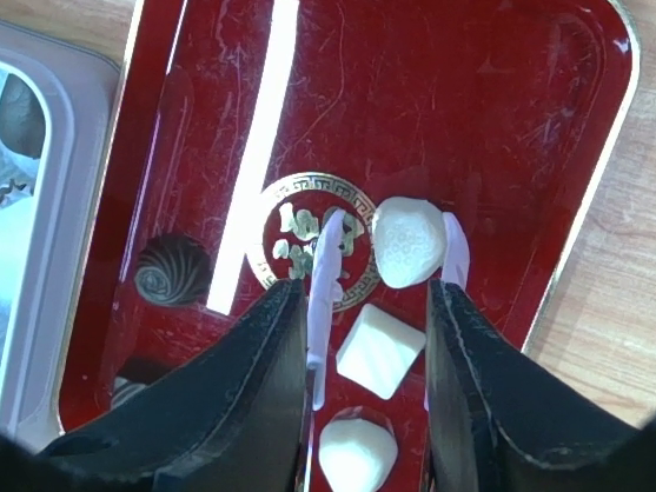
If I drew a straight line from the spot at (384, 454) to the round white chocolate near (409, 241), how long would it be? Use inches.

3.4 inches

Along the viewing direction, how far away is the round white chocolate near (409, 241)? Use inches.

10.6 inches

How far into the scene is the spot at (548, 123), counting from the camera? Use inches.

10.2 inches

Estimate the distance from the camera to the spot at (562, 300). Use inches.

10.9 inches

